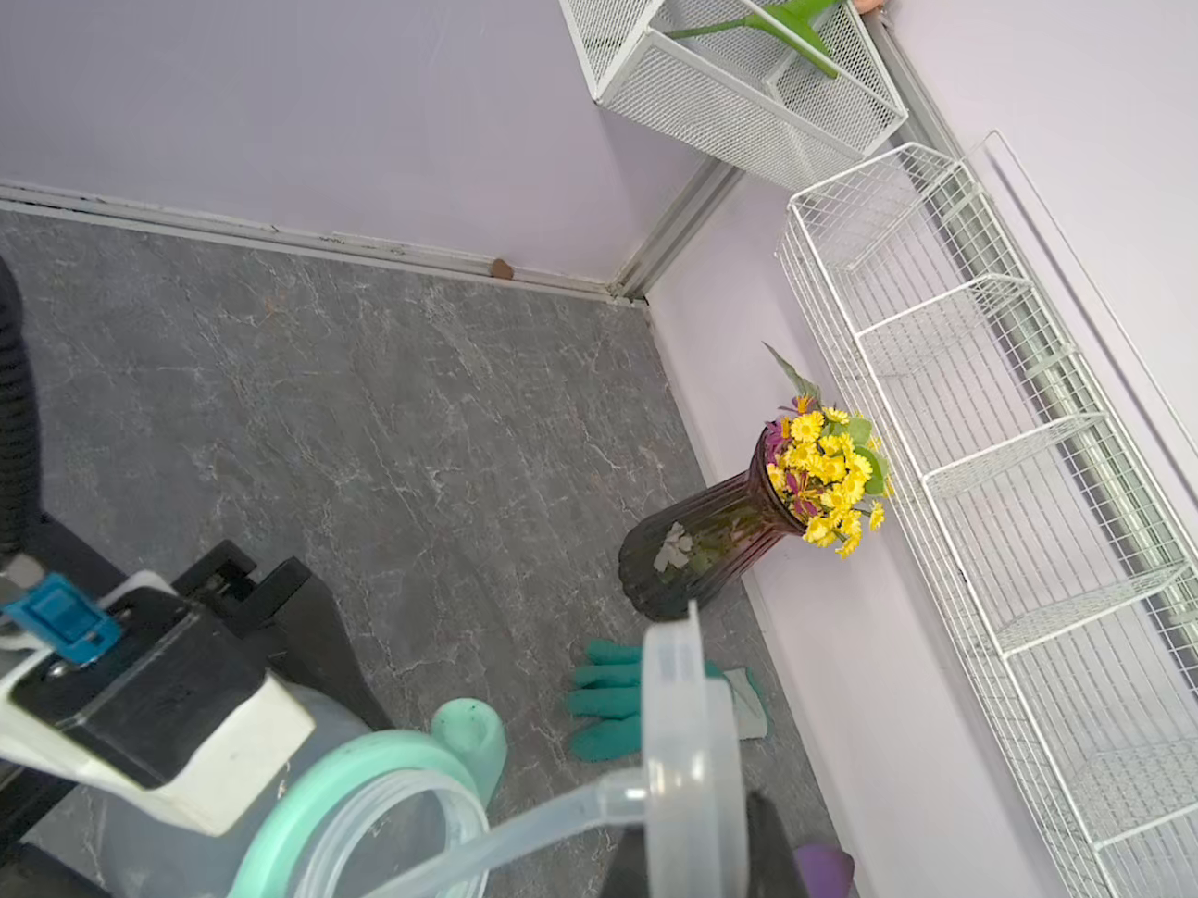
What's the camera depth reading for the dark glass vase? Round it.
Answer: It's roughly 55 cm from the lens.
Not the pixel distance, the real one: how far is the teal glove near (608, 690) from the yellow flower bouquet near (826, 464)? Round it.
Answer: 26 cm or so.
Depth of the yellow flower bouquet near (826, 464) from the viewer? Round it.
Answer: About 47 cm.
